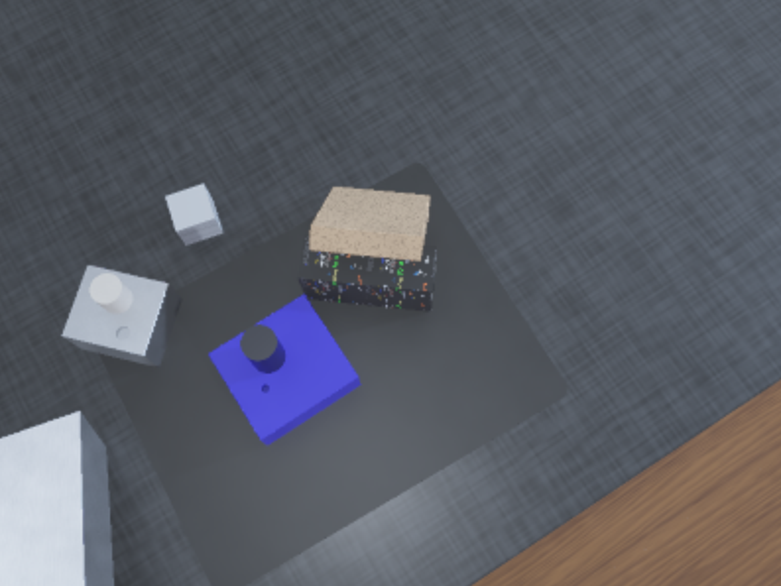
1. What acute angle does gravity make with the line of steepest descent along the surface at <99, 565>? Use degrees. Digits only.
0
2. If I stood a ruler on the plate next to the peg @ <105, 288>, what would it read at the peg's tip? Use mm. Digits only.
27
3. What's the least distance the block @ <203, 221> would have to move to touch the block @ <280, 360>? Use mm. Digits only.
96
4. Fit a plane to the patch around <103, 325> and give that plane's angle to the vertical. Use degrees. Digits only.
90
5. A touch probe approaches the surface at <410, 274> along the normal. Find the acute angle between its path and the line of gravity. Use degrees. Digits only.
0
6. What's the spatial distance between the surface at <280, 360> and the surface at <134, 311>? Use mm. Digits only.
123
